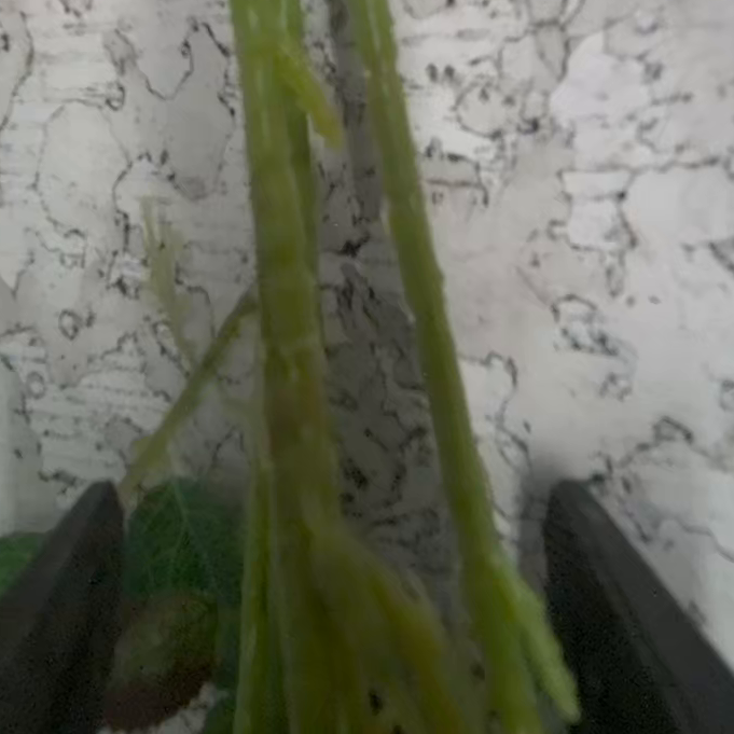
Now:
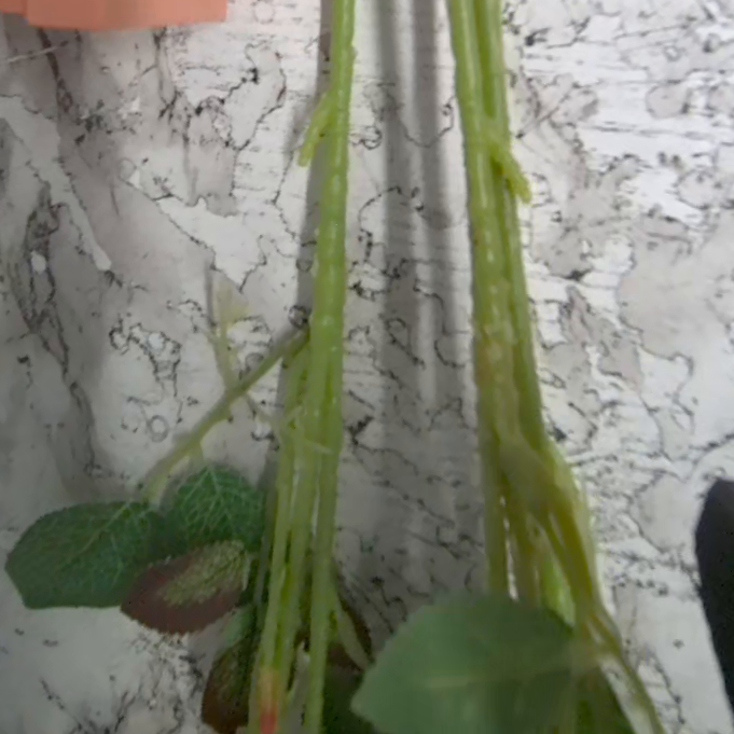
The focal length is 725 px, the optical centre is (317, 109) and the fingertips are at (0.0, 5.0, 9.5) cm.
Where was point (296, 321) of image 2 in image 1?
[67, 330]
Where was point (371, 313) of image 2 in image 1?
[137, 315]
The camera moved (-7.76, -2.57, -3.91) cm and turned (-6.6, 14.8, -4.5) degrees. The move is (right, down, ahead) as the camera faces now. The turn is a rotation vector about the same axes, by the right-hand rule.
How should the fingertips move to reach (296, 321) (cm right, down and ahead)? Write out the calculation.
Same point in image 1: (67, 330)
Lens distortion: small
Without the rotation = (67, 330) rotated by (6.6, -14.8, 4.5) degrees = (-173, 235)
Shift in x = -173 - 296 = -469 px
Pixels from centre = -173 - 317 = -490 px
Depth = (focal length · move right - pixels from centre · move ahead) / shift = (725 · (-7.76) - (-490) · (-3.91)) / (-469) = (-5626 - 1915.9) / (-469) = -7541.9 / (-469) = 16.1 cm
Right of the camera ≈ -0.5 cm
Down from the camera ≈ 4.4 cm
Offset = (right, down, depth) - fingertips = (-0.5, 4.4, 16.1) - (0.0, 5.0, 9.5) = (-0.5, -0.6, 6.6) cm
Between the fingers? no
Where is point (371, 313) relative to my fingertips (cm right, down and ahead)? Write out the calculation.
Same point in image 1: (137, 315)
Lens distortion: small
Without the rotation = (137, 315) rotated by (6.6, -14.8, 4.5) degrees = (-87, 220)
Shift in x = -87 - 371 = -458 px
Pixels from centre = -87 - 317 = -404 px
Depth = (focal length · move right - pixels from centre · move ahead) / shift = (725 · (-7.76) - (-404) · (-3.91)) / (-458) = (-5626 - 1579.64) / (-458) = -7205.64 / (-458) = 15.7 cm
Right of the camera ≈ 1.2 cm
Down from the camera ≈ 4.1 cm
Offset = (right, down, depth) - fingertips = (1.2, 4.1, 15.7) - (0.0, 5.0, 9.5) = (1.2, -0.9, 6.2) cm
Between the fingers? no
